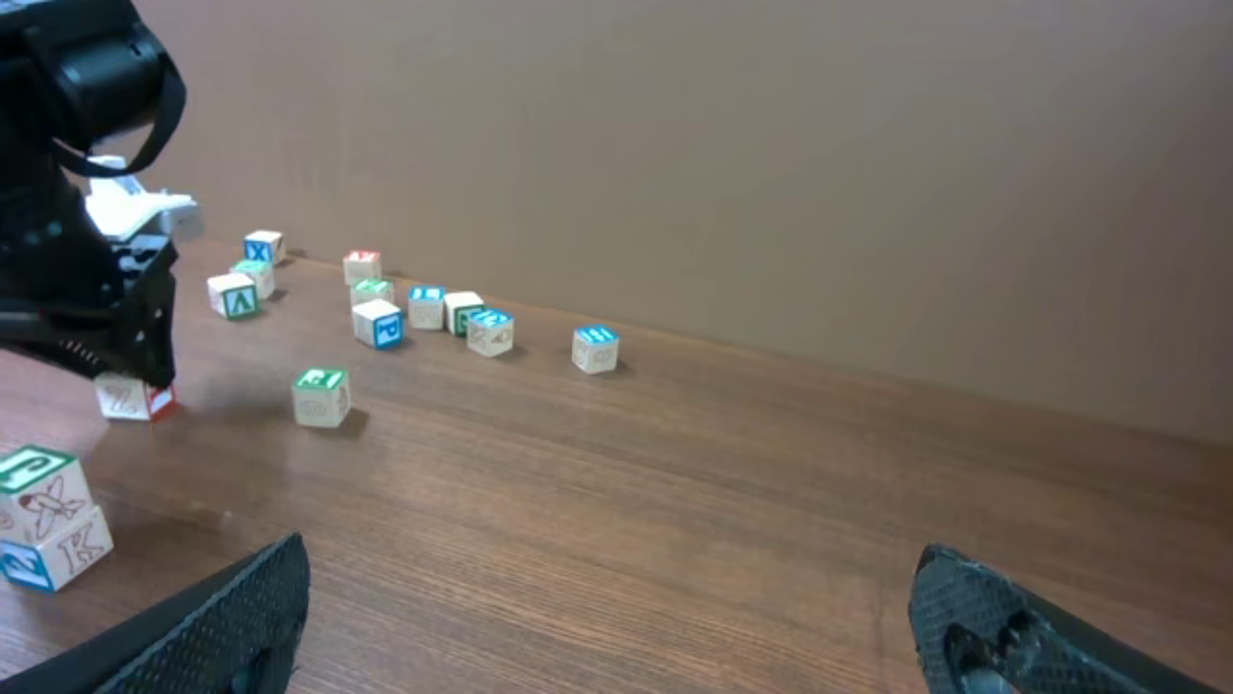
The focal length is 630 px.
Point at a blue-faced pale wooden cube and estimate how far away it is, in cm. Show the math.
Position in the image: (374, 317)
Edges: (353, 323), (401, 323)
Size in pixels = 401 - 353 = 48 px
Actual size ≈ 4.1 cm
Distance from the camera = focal length * actual size / size in pixels = 630 * 4.1 / 48 = 53.8 cm
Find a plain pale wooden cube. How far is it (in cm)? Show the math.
Position in the image: (45, 490)
Edges: (47, 450), (47, 538)
Size in pixels = 538 - 450 = 88 px
Actual size ≈ 4.0 cm
Distance from the camera = focal length * actual size / size in pixels = 630 * 4.0 / 88 = 28.6 cm
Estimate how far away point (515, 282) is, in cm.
67.5
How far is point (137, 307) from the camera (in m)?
0.356
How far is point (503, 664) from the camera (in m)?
0.286
